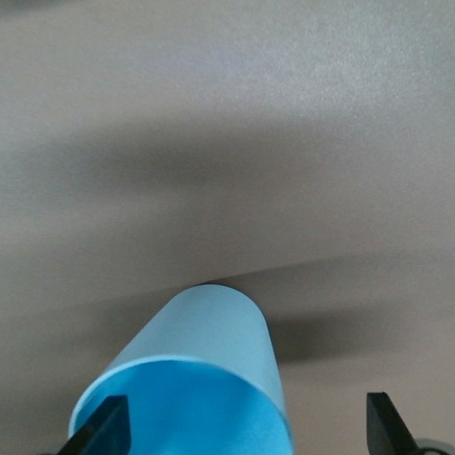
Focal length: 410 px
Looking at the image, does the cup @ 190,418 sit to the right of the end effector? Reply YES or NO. NO
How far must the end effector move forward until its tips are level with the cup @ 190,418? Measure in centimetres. 2.1 centimetres or so.
